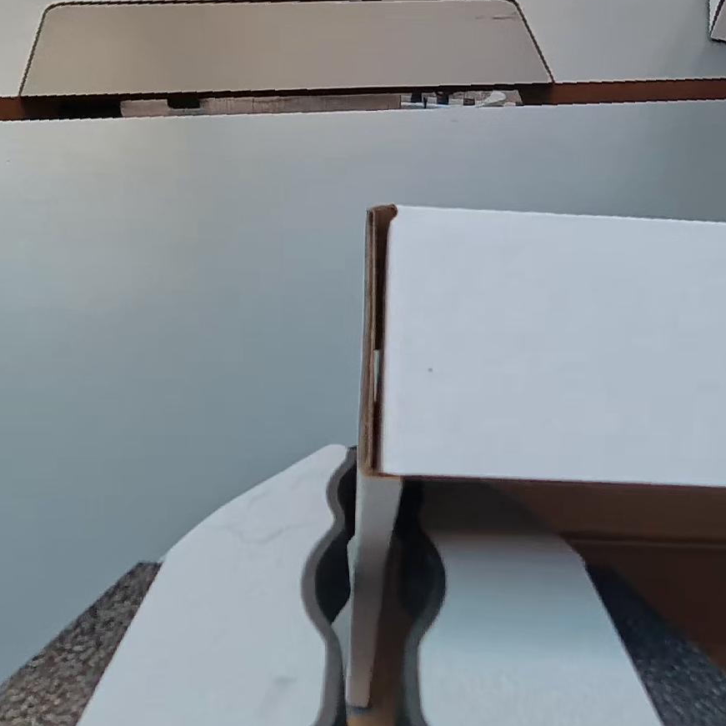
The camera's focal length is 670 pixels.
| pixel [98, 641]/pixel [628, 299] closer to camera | Pixel [98, 641]. |
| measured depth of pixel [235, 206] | 295 mm. |
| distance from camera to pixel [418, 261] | 105 mm. |
